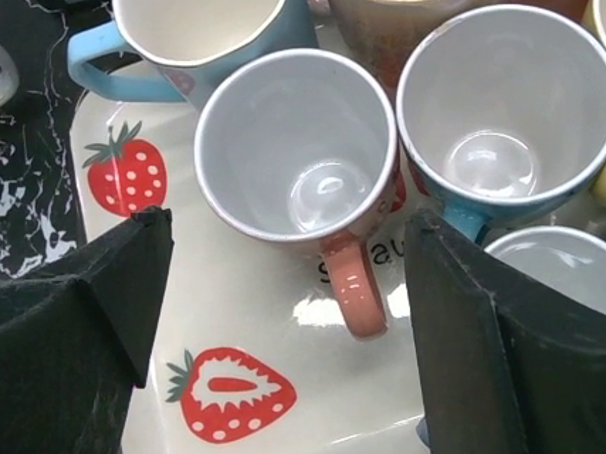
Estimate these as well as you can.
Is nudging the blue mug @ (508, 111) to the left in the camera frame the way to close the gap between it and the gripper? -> Yes
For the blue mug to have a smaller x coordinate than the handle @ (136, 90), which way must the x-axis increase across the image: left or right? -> Left
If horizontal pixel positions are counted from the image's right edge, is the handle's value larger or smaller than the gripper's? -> Larger
